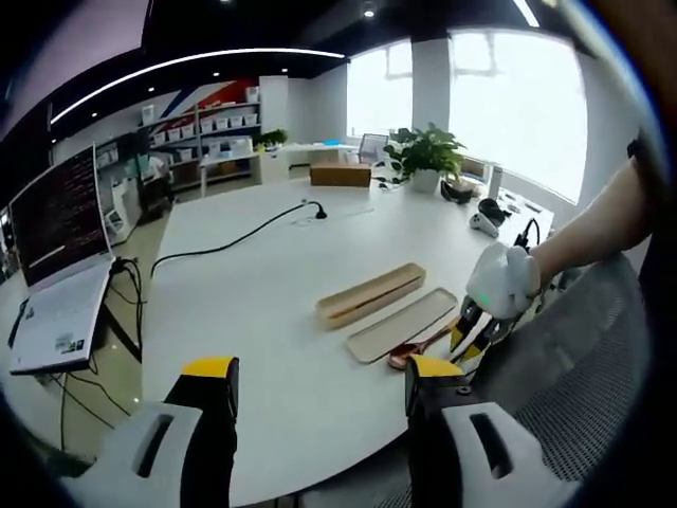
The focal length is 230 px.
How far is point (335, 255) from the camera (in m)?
0.52
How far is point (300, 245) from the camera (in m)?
0.57
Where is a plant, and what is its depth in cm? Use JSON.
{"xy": [423, 153], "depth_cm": 91.4}
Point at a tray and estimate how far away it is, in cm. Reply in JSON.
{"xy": [370, 294], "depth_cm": 39.6}
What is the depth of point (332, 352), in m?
0.30
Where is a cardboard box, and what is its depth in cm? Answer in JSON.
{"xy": [339, 174], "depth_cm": 101.1}
